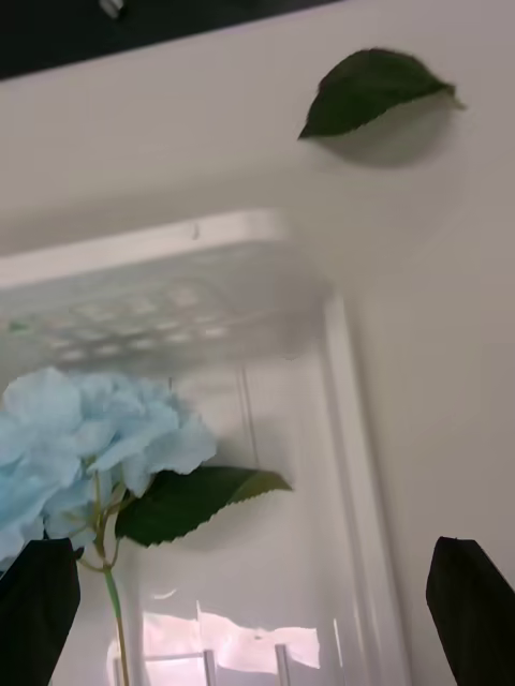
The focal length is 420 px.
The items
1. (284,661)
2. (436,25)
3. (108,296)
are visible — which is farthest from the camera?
(436,25)

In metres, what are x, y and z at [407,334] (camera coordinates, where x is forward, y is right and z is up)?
(0.281, 0.101, 0.006)

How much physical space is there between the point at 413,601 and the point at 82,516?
210 millimetres

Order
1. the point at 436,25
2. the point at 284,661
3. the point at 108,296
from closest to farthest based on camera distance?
the point at 108,296 < the point at 284,661 < the point at 436,25

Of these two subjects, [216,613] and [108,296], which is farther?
[216,613]

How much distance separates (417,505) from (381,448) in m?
0.042

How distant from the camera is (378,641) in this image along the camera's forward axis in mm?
247

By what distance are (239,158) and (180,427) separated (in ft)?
0.643

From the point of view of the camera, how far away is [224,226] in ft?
0.583

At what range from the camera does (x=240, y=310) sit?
0.266 meters

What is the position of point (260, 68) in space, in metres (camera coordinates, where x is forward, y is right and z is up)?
(0.311, 0.004, 0.206)

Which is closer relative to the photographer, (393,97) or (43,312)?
(43,312)

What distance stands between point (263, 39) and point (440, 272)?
0.719 ft

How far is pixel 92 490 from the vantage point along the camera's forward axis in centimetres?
21.9

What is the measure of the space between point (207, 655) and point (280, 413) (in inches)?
6.35

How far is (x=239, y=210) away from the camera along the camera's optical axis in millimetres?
302

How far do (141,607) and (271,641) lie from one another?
0.087 meters

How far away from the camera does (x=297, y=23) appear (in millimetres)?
311

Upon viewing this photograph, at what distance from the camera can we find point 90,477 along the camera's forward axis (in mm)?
216

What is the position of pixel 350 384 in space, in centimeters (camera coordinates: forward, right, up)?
(24.7, 5.6, -2.4)

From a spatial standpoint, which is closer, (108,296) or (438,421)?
(108,296)

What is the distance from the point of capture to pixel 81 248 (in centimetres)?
18.2

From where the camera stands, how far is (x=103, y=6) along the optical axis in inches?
44.90
